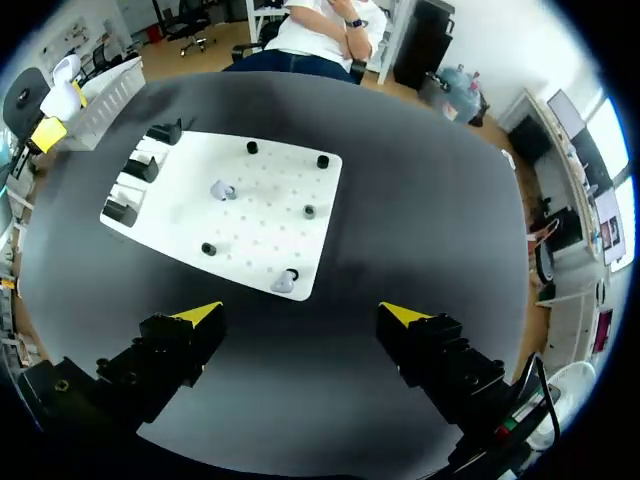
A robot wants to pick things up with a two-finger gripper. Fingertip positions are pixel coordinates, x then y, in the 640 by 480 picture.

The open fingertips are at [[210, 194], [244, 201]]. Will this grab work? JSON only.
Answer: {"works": true}

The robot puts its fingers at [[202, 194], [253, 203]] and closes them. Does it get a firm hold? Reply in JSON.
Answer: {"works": true}

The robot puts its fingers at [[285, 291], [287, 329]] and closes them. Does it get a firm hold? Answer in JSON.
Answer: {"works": false, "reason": "finger_hits_object"}

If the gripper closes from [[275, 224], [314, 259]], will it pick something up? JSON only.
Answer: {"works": false, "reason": "misses"}

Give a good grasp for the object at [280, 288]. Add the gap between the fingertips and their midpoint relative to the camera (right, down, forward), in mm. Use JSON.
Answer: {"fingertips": [[283, 255], [286, 312]], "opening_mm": 48, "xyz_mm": [-20, 43, 174]}

